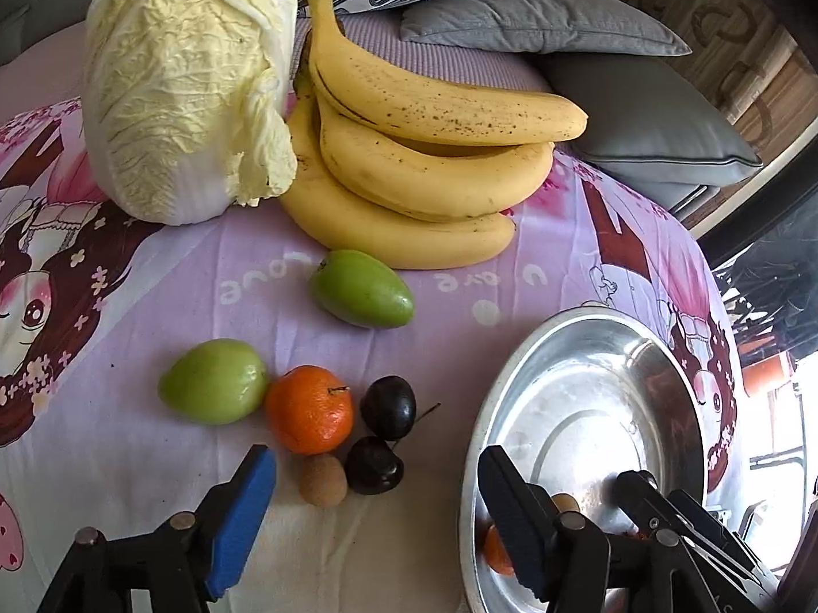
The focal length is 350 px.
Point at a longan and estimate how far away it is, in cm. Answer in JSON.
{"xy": [323, 481], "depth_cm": 15.2}
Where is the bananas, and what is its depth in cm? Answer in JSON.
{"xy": [420, 160], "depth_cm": 16.4}
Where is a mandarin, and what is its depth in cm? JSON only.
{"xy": [309, 409], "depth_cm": 14.7}
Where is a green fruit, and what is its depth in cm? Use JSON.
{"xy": [214, 380], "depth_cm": 14.2}
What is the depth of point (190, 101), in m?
0.093
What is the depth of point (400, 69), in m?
0.129
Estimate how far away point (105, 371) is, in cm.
15.7
